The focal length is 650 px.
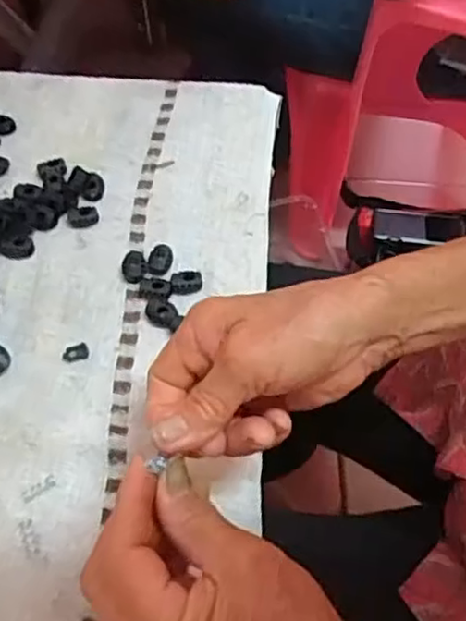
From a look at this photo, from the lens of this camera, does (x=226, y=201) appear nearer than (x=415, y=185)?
Yes

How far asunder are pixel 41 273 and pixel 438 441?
1.035 ft

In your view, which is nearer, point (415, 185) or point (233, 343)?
point (233, 343)

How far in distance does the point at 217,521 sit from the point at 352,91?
26.26 inches

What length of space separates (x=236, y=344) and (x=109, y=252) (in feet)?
0.668

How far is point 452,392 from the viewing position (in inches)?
19.04

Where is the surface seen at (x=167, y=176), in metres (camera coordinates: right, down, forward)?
(-0.052, -0.109, 0.518)

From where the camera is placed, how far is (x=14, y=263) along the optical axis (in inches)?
18.76

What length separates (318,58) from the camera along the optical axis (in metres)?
0.868

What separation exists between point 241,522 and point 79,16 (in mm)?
1183

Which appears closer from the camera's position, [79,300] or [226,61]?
[79,300]

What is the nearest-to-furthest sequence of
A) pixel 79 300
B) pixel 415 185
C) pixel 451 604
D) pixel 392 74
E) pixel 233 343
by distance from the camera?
pixel 233 343
pixel 451 604
pixel 79 300
pixel 392 74
pixel 415 185

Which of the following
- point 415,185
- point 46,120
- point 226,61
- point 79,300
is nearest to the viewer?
point 79,300

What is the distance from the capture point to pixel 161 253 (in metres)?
0.474

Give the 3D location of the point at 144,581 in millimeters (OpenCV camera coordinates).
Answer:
(-34, 108, 282)

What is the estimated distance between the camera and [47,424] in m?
0.419

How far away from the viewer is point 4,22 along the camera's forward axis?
2.588 feet

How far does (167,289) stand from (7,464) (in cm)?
14.3

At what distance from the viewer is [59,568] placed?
14.96 inches

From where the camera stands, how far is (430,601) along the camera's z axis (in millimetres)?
413

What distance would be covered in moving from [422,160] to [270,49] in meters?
0.376

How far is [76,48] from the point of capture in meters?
1.350

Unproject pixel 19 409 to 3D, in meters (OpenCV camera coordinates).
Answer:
(-0.130, 0.059, 0.425)
